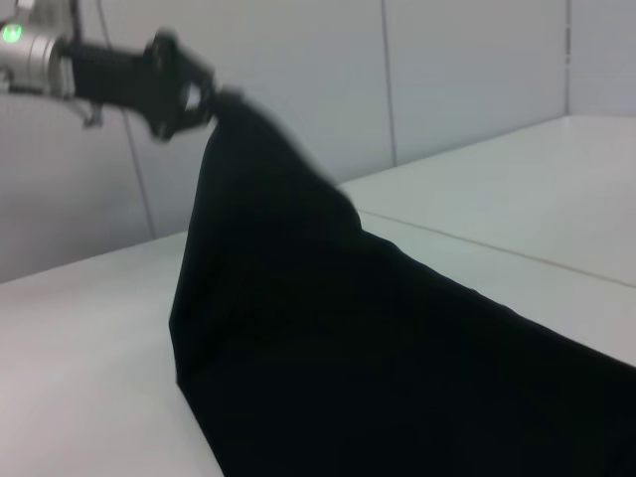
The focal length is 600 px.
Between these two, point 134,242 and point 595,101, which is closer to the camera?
point 134,242

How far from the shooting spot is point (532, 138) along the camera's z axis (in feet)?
3.353

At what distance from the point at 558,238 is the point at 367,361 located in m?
0.268

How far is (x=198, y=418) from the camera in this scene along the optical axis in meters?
0.368

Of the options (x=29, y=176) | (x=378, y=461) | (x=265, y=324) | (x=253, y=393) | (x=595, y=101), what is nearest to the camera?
(x=378, y=461)

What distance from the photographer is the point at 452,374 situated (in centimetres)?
38.1

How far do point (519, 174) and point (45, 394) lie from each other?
633 millimetres

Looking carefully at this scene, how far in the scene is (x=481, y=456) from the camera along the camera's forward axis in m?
0.307

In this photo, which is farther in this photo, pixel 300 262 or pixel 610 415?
pixel 300 262

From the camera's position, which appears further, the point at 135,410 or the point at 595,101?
the point at 595,101

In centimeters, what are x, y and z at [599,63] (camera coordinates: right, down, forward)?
(48.8, -31.3, 107.6)

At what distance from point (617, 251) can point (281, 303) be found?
294 mm

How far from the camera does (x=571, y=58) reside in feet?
3.666

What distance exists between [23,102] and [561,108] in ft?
3.006

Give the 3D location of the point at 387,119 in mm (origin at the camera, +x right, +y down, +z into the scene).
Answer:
(101, -192, 962)

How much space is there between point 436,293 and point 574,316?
0.344ft

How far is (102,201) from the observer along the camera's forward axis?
2.568 feet

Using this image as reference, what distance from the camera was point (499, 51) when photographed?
40.82 inches

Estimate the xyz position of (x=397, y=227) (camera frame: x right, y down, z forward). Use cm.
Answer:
(8.3, -1.4, 67.6)

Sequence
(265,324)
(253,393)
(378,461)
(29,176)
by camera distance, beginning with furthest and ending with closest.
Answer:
1. (29,176)
2. (265,324)
3. (253,393)
4. (378,461)

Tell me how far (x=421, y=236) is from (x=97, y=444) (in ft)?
1.260

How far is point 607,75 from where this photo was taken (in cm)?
107.1

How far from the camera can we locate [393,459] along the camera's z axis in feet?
1.024
